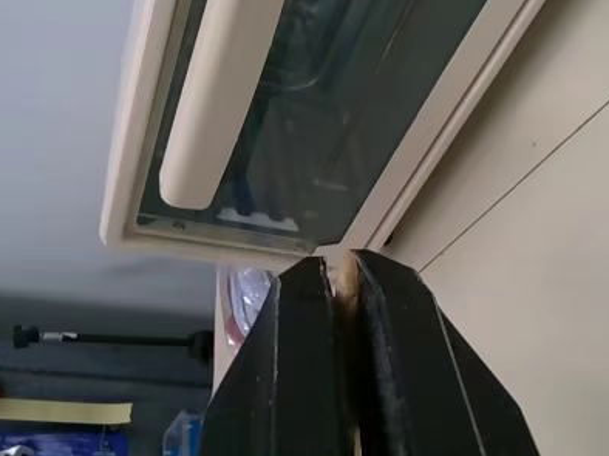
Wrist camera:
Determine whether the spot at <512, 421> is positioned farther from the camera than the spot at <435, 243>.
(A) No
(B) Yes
(A)
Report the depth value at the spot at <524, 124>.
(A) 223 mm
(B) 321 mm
(B)
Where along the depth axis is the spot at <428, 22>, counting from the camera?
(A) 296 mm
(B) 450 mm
(A)
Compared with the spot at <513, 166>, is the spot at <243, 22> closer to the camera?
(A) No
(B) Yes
(B)
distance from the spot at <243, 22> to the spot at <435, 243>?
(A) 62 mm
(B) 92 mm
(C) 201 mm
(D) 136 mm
(C)
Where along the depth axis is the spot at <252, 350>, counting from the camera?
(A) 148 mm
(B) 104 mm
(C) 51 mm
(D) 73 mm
(D)
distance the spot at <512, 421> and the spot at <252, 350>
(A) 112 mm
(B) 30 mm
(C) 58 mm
(B)
